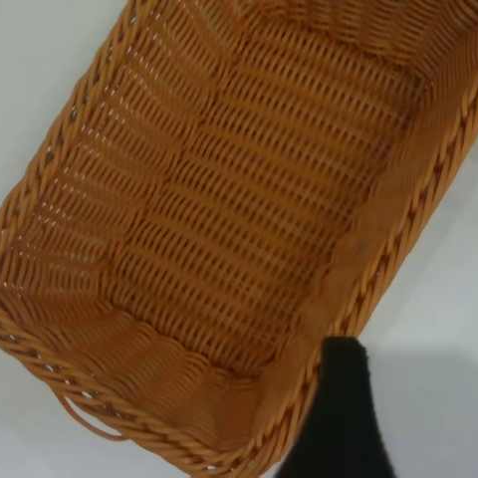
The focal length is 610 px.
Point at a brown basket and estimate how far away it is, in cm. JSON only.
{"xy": [232, 184], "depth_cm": 40.1}
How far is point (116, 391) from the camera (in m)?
0.302
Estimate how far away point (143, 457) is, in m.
0.389
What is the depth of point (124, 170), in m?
0.386
